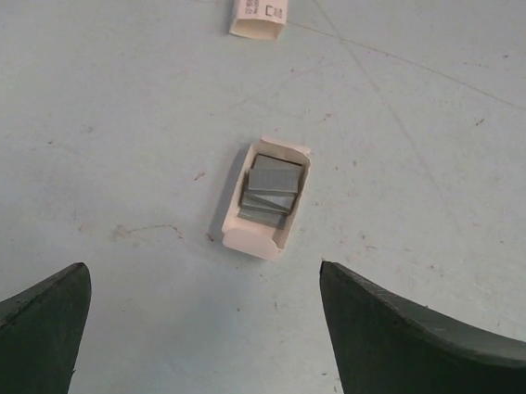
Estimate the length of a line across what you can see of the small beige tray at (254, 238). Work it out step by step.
Actual size: about 6.4 cm
Edge pixels: (248, 253), (284, 142)
Apparent size = sqrt((284 - 248)^2 + (253 - 142)^2) = 117 px
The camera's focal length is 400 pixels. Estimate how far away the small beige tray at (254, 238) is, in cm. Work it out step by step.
Distance from the camera = focal length * actual size / apparent size = 400 * 6.4 / 117 = 21.9 cm
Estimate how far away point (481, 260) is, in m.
0.21
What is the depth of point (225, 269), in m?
0.22
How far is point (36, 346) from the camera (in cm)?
10.3
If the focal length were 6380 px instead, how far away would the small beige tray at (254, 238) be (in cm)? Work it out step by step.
Distance from the camera = focal length * actual size / apparent size = 6380 * 6.4 / 117 = 349.0 cm
